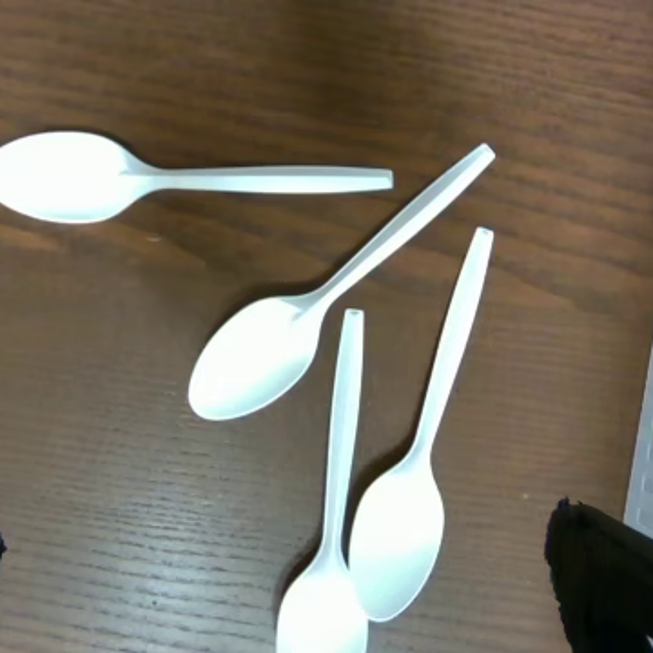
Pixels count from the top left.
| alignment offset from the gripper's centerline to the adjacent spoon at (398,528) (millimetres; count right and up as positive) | 55, -112 |
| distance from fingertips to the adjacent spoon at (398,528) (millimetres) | 169 |
